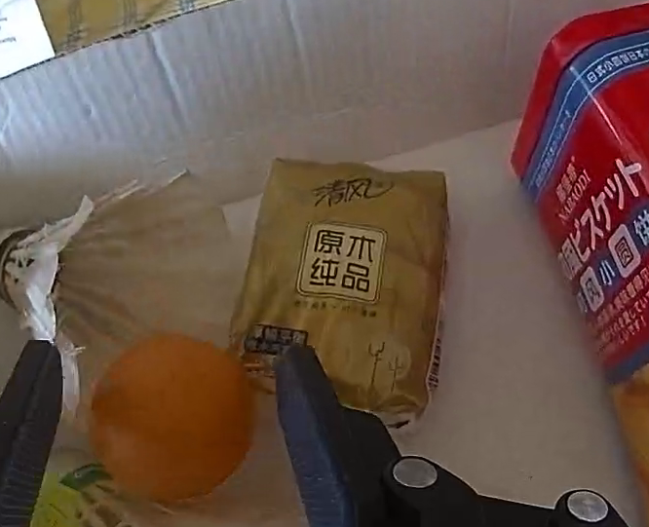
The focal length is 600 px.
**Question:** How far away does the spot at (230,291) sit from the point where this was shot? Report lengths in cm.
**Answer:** 17.0

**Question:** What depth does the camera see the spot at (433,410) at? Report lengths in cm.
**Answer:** 16.7

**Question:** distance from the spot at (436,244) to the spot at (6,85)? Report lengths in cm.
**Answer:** 13.0

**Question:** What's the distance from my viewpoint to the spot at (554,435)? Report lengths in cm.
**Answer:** 16.1

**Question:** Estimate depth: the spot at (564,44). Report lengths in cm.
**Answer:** 14.0

